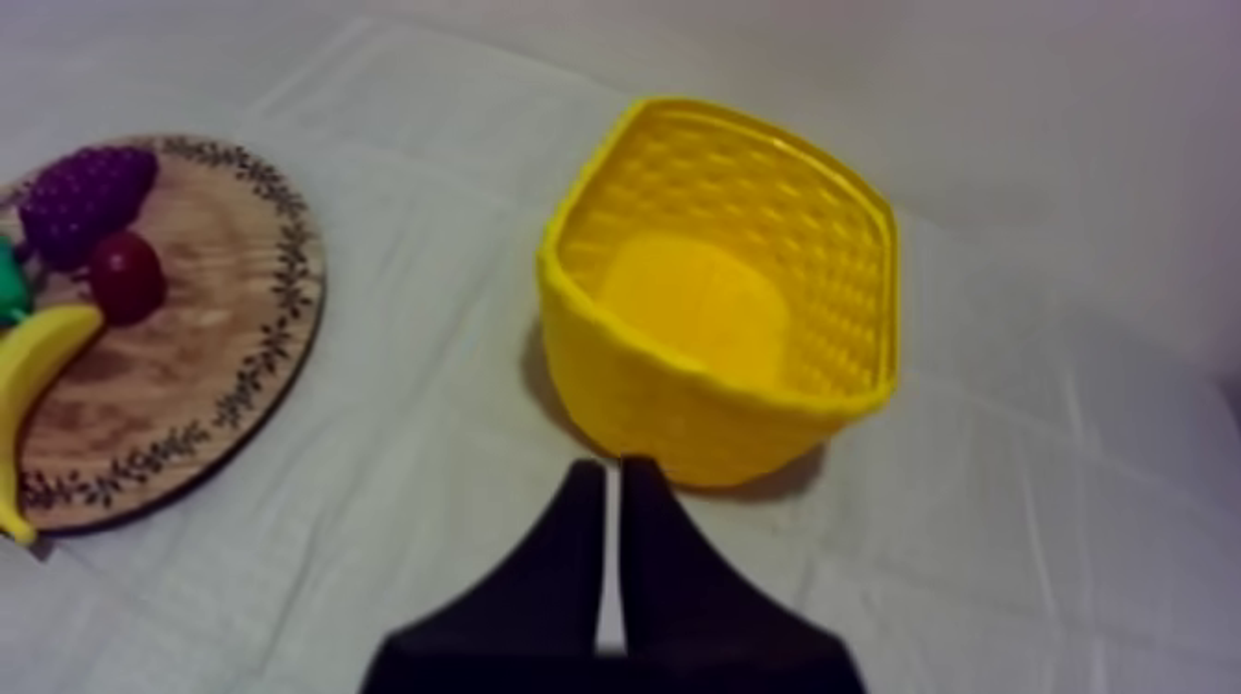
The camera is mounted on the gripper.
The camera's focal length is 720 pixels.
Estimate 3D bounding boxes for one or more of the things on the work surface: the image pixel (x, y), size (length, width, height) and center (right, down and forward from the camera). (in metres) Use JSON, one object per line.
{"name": "yellow basket", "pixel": [719, 290], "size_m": [0.222, 0.182, 0.109], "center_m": [0.055, -0.032, 0.406]}

